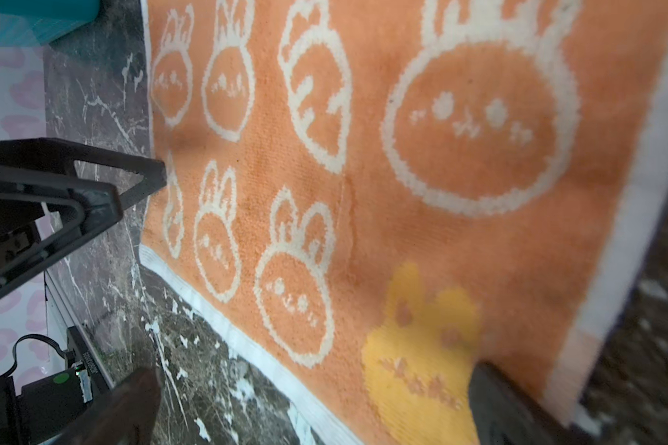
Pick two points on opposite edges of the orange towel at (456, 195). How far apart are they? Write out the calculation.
Real size ~ 24.3 cm
Edges: (159, 195), (663, 195)
Apparent size = 663 - 159 = 504 px
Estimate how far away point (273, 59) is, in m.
0.143
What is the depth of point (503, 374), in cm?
8.6
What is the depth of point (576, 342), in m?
0.081
